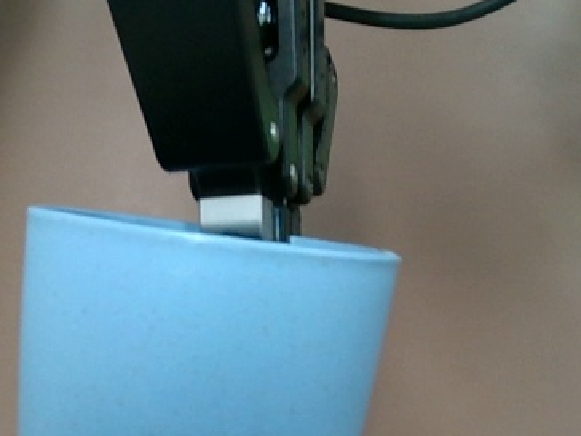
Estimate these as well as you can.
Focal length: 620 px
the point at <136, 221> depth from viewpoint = 10cm
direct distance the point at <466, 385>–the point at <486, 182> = 27cm
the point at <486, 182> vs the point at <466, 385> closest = the point at <466, 385>
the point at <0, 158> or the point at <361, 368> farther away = the point at <0, 158>
